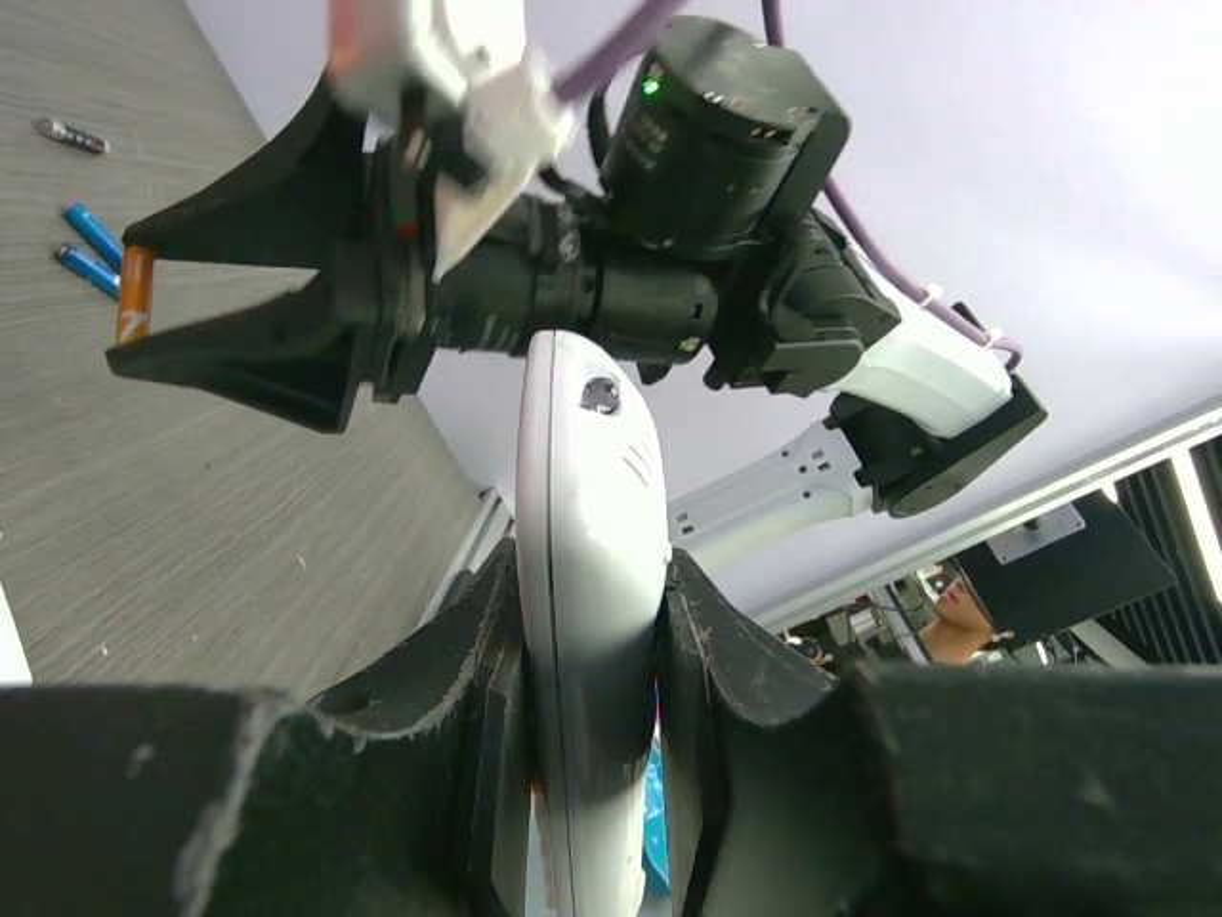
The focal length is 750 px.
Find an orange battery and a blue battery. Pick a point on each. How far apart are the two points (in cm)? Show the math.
Orange battery: pixel (138, 258), depth ~ 26.7 cm
Blue battery: pixel (83, 220), depth ~ 41.0 cm
Difference in the image plane ~ 13.7 cm
Depth difference = 41.0 - 26.7 = 14.3 cm
Total distance = sqrt(difference in the image plane**2 + depth difference**2) = sqrt(13.7**2 + 14.3**2) = 19.8 cm
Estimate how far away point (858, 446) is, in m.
0.51
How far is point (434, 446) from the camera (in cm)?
78.0
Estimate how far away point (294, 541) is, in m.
0.47
